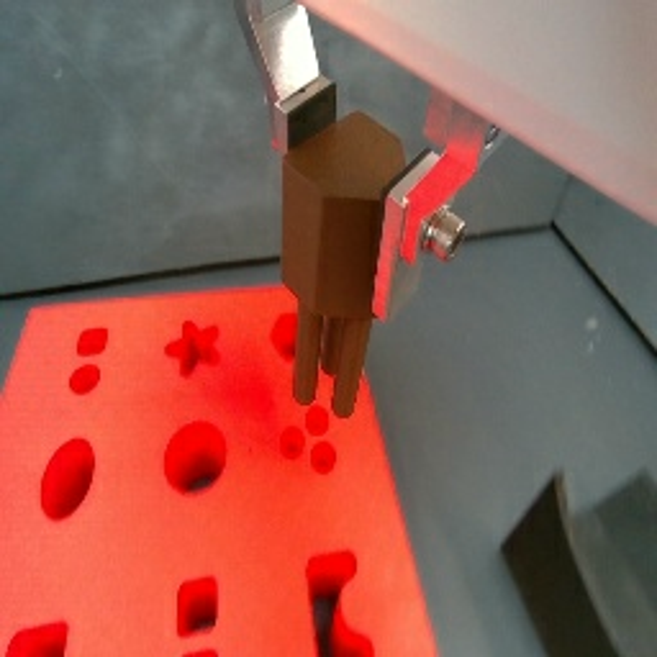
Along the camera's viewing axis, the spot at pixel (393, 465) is 300 millimeters out.
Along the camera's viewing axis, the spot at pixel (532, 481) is 303 millimeters out.
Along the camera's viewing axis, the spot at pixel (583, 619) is 210 millimeters out.
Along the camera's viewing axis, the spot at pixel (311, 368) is 177 millimeters out.
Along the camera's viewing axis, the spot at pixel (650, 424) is 342 millimeters out.
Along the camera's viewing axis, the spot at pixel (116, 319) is 285 millimeters out.
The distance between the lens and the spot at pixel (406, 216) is 110 millimeters.
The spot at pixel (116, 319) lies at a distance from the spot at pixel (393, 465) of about 217 millimeters.
